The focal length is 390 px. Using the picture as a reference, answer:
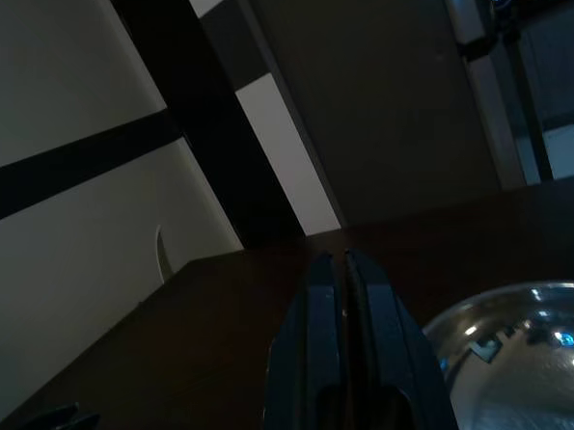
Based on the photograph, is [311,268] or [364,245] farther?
[364,245]

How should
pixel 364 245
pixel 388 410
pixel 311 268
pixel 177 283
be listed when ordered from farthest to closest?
pixel 177 283 → pixel 364 245 → pixel 311 268 → pixel 388 410

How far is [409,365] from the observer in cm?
6.8

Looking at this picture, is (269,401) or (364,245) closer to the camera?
(269,401)

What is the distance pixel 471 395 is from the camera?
0.762ft

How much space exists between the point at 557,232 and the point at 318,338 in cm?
40.5

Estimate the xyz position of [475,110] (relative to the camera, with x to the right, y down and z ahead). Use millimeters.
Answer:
(436, -243, 891)

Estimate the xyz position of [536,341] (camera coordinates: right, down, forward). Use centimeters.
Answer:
(15.4, 7.8, 23.7)

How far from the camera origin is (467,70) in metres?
0.863

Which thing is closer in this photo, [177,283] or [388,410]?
[388,410]

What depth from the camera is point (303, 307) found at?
0.270 ft

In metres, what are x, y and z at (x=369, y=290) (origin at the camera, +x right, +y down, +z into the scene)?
(0.017, 0.016, 0.081)

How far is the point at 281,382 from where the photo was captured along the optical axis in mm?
70

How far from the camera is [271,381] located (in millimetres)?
72

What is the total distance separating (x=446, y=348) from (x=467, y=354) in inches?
0.54

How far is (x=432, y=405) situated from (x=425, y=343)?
0.49 inches

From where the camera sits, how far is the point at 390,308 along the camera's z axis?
0.079 meters

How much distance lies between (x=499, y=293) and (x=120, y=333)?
0.713 metres

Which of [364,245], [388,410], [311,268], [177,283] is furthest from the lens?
[177,283]

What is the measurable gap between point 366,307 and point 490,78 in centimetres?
93.7

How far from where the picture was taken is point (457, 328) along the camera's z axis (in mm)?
255

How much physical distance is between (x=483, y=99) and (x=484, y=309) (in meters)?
0.750

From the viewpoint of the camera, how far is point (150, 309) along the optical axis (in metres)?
0.815
